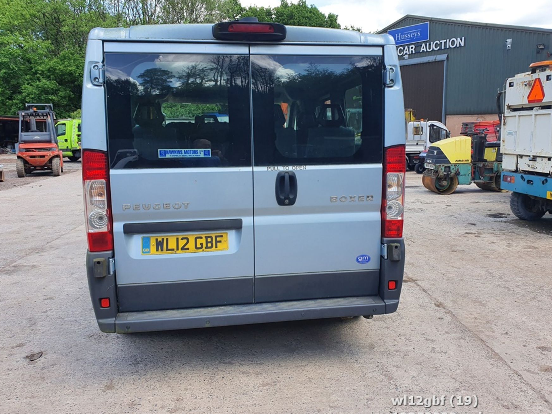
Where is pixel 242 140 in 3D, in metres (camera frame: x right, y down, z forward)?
(-0.23, -0.46, 3.23)

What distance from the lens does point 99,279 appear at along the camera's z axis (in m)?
3.14

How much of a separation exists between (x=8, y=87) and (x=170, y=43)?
1929cm

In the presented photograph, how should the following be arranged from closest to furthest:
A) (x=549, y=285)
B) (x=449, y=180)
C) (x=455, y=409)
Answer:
(x=455, y=409)
(x=549, y=285)
(x=449, y=180)

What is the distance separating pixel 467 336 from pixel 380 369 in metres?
1.04

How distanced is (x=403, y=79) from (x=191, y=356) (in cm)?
2735

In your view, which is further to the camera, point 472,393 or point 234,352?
point 234,352

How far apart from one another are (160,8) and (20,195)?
2267cm

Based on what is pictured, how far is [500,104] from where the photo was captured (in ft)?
31.2

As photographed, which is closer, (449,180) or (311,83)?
(311,83)

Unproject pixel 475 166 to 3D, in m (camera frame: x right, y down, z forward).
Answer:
(5.47, -1.12, 12.83)

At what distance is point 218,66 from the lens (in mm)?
3169

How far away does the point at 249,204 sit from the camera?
327 cm

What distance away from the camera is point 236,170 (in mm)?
3220

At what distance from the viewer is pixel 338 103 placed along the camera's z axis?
3.34 metres

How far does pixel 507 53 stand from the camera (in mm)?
23509

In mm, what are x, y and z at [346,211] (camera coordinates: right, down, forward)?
(514, 33, 3403)

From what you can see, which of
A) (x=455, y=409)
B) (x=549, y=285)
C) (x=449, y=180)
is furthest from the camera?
(x=449, y=180)

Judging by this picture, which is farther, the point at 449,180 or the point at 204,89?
the point at 449,180

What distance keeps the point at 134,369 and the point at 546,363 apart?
3.11 meters

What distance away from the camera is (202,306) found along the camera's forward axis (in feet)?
11.0

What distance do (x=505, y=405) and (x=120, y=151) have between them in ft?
9.72

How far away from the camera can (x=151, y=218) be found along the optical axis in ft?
10.2
